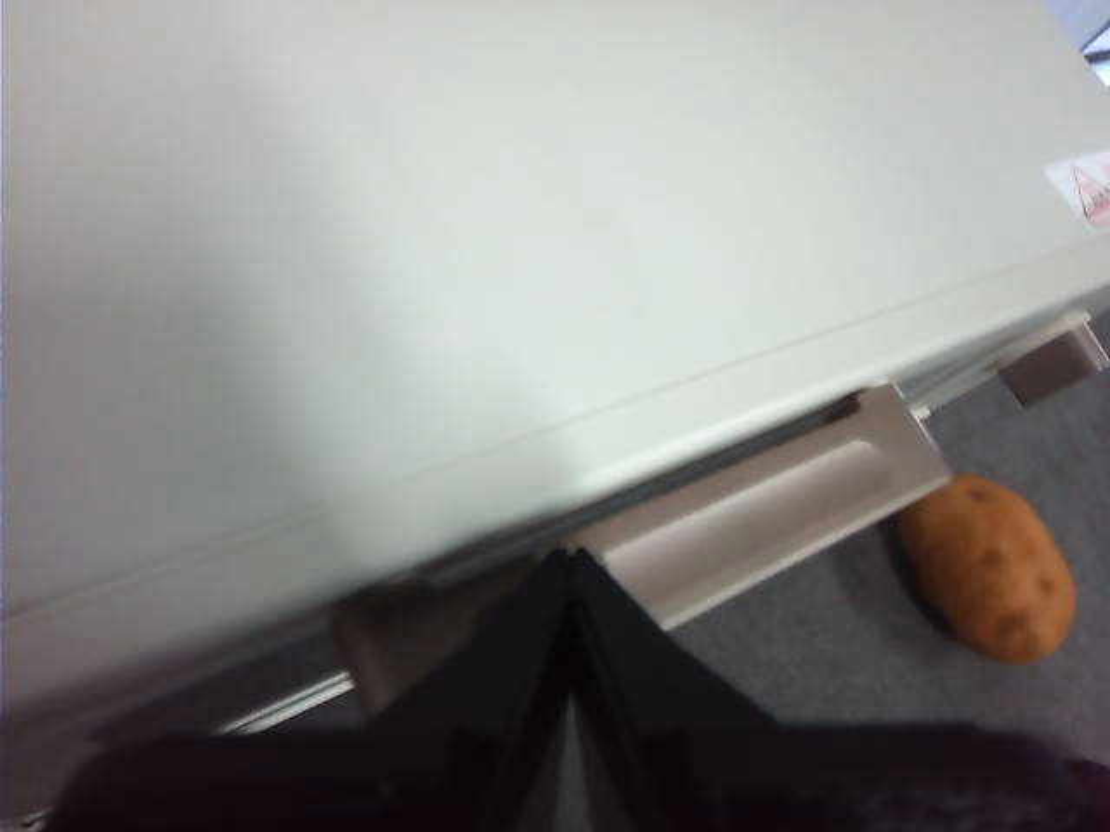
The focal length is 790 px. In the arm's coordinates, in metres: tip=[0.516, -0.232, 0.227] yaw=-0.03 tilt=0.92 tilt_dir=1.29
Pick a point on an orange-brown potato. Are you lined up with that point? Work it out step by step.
Orange-brown potato: pixel (992, 571)
Spot straight below the gripper: (574, 606)
Gap right in the image ~ 0.252 m
Gap up in the image ~ 0.082 m
Image right, in the arm's axes = (cos(yaw), sin(yaw)) = (cos(-0.03), sin(-0.03)) = (1.000, -0.030)
Image up, in the arm's axes = (-sin(yaw), cos(yaw)) = (0.030, 1.000)
Move = gap right * image right + gap up * image up = 0.252 * (1.000, -0.030) + 0.082 * (0.030, 1.000) = (0.254, 0.074) m
New position = tip + move = (0.516, -0.232) + (0.254, 0.074) = (0.770, -0.158) m
Distance to move = sqrt(0.254**2 + 0.074**2) = 0.265 m
Lined up (within 0.02 m)? 0.265 >= 0.02, so no
